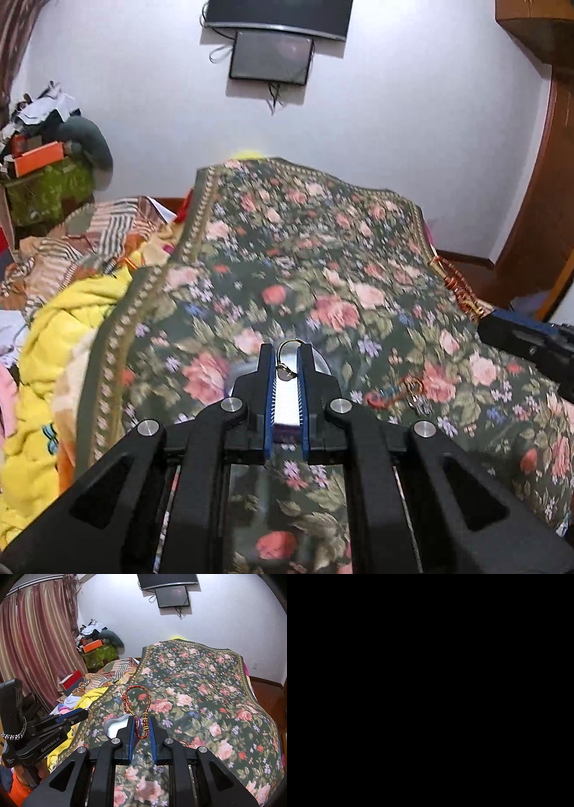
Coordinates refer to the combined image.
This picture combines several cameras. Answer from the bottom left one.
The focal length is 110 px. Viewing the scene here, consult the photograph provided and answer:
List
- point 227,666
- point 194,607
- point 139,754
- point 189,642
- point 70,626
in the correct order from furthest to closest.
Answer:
point 70,626 > point 194,607 > point 189,642 > point 227,666 > point 139,754

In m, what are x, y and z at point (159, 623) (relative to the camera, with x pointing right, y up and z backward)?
(0.267, 0.937, -1.275)

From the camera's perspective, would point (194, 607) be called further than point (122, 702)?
Yes

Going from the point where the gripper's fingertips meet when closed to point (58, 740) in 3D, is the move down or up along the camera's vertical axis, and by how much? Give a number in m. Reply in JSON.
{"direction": "down", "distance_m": 0.019}

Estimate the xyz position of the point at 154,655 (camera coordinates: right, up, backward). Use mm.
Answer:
(92, 241, -681)

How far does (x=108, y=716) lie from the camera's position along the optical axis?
341mm

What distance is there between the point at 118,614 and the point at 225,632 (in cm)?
155.7

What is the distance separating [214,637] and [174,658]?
0.960 metres

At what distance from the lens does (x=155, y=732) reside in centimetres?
9.0

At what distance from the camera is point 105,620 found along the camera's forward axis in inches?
59.98

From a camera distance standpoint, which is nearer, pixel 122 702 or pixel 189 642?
pixel 122 702

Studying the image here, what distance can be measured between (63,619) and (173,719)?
7.063 feet

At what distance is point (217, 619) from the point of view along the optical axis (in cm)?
88.1

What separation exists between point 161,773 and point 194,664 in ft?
1.928

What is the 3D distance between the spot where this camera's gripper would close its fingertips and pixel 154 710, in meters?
0.182

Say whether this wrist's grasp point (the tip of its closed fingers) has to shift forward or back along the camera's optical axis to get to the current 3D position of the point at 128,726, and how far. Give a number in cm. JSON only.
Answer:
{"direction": "back", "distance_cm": 2.7}

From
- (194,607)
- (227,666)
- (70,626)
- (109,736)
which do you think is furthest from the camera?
(70,626)

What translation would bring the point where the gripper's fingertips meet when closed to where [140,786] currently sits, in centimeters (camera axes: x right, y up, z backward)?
(0.1, -15.4, -3.4)

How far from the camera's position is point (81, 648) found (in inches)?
57.96

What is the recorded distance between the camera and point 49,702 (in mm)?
1266

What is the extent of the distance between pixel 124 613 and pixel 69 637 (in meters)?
0.988

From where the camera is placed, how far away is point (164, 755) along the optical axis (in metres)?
0.068

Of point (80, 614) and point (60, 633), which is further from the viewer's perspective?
point (80, 614)

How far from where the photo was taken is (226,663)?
0.538 metres

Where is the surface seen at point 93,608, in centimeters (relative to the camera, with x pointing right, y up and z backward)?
(-82.8, 150.1, -142.5)

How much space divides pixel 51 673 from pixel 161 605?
5.982 ft

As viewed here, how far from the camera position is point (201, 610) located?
2.987 ft
